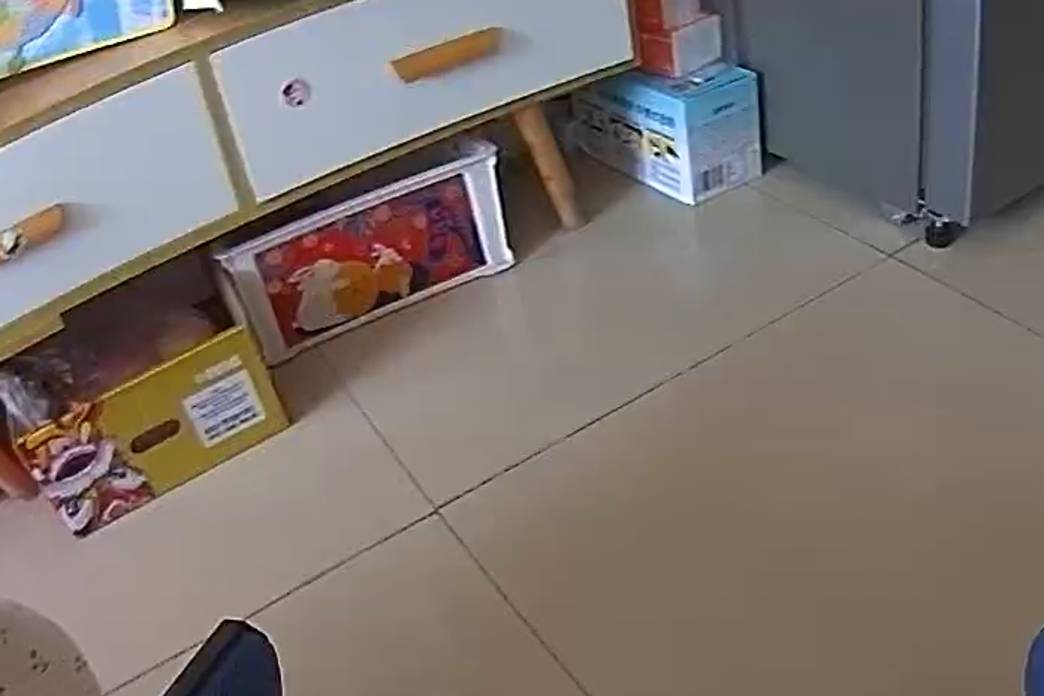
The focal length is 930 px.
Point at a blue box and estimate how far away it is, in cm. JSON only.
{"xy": [687, 138], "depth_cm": 113.5}
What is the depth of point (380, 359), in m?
0.988
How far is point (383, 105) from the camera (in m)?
0.898
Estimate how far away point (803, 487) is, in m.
0.786
